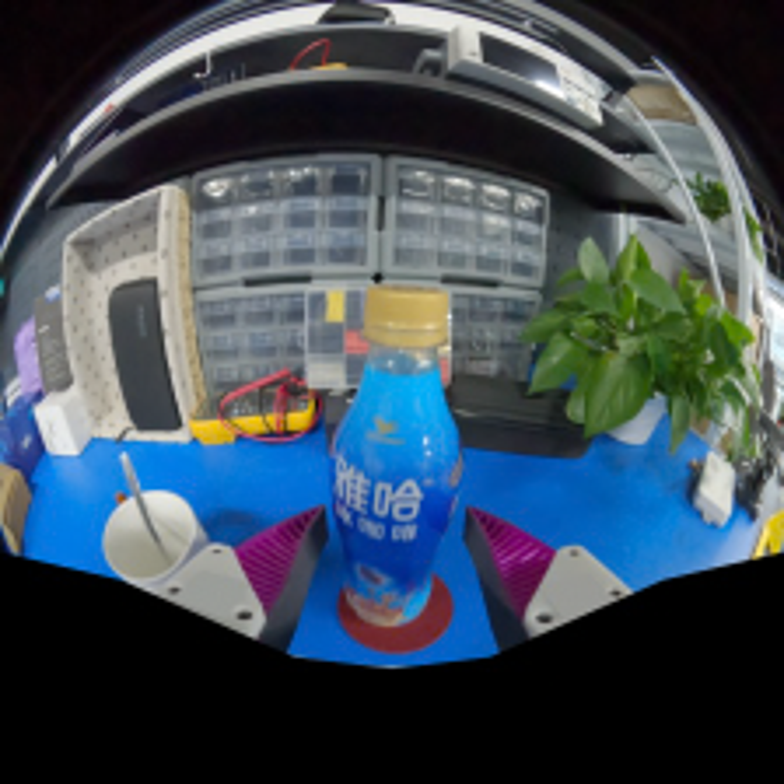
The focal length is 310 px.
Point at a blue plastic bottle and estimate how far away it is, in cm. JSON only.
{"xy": [397, 453], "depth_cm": 10.7}
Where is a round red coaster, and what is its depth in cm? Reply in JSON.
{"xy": [421, 631], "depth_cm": 16.9}
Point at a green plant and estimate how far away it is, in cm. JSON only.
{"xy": [624, 334], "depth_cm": 27.2}
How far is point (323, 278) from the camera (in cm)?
40.0
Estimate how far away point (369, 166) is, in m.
0.336
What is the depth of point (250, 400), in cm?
38.8
